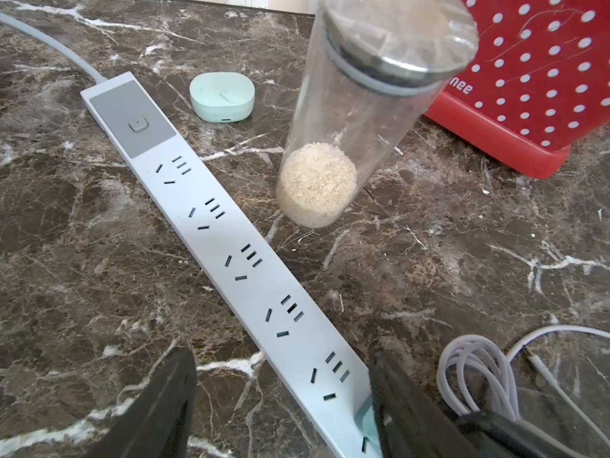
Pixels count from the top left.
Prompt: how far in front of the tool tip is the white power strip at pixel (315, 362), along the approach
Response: 0.049 meters forward.

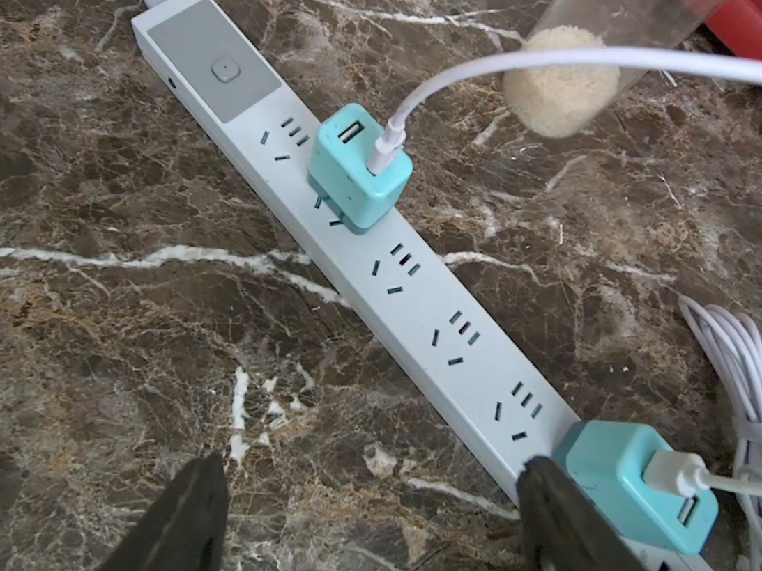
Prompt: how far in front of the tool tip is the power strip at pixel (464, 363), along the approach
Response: 0.106 meters forward.

